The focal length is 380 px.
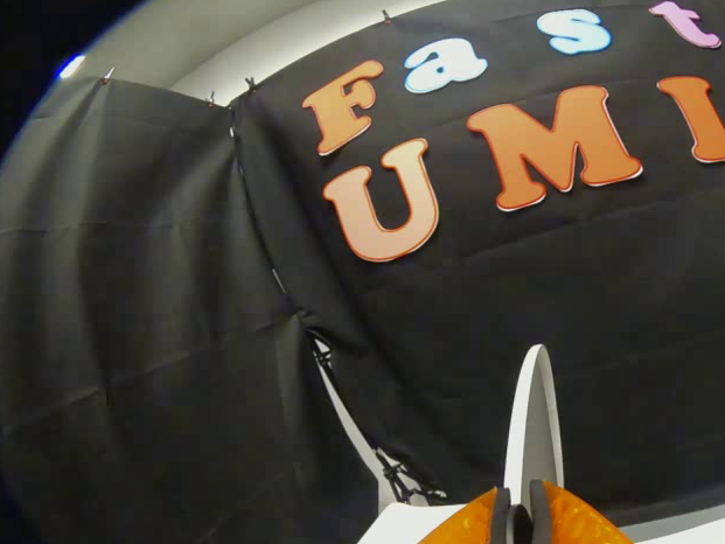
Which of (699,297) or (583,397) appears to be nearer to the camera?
(699,297)

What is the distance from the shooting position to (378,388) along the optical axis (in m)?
1.280

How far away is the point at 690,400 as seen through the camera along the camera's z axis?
0.682 meters

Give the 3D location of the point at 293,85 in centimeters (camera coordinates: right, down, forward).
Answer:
(-34.6, -80.7, 130.1)

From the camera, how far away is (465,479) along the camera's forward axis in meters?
1.166

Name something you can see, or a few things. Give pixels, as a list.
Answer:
- lid [532,416]

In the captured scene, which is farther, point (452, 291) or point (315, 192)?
point (315, 192)

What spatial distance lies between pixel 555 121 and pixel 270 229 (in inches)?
36.44

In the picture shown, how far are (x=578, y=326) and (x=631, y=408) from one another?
317 mm

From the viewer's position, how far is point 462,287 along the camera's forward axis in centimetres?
101.4

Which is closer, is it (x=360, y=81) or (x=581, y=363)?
(x=581, y=363)

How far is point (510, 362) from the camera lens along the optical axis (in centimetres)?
96.4

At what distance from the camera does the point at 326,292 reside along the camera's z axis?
1257 millimetres

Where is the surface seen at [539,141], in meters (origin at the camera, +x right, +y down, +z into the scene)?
(0.423, -0.414, 0.885)

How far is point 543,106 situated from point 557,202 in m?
0.328

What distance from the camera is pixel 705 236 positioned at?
66.9cm

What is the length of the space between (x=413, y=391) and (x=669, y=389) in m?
0.808

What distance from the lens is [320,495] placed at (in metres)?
0.909
